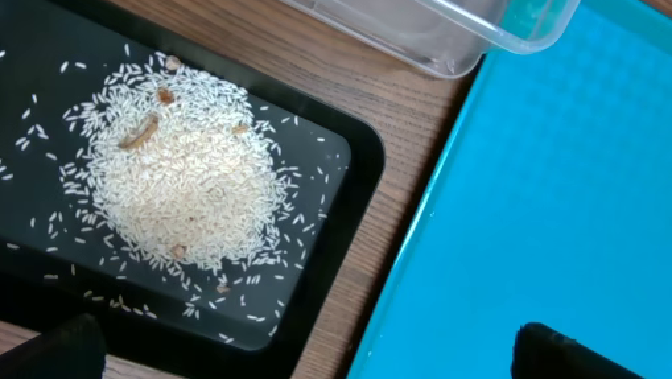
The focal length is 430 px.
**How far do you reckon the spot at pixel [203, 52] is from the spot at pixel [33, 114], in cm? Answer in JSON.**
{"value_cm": 11.1}

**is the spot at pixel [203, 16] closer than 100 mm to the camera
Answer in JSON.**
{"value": false}

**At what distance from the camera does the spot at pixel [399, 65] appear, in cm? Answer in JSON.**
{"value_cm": 30.1}

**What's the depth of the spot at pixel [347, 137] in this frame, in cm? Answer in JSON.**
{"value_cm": 29.3}

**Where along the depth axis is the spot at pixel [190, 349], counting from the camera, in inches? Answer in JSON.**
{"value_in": 11.1}

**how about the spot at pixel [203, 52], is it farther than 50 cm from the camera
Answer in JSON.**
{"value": false}

